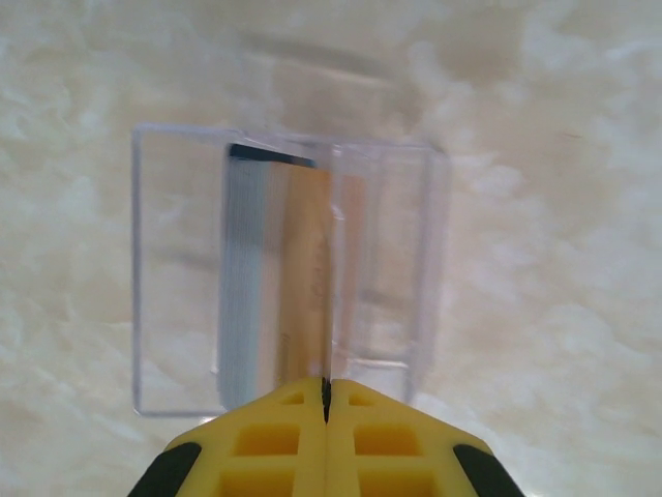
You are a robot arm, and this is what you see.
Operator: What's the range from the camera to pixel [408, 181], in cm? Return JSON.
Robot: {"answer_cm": 19.1}
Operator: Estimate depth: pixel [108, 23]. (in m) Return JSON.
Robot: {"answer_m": 0.190}
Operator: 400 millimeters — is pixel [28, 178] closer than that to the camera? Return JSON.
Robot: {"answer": true}
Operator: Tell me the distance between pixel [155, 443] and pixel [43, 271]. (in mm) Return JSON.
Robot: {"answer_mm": 107}
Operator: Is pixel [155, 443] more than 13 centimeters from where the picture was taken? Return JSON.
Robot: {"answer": true}
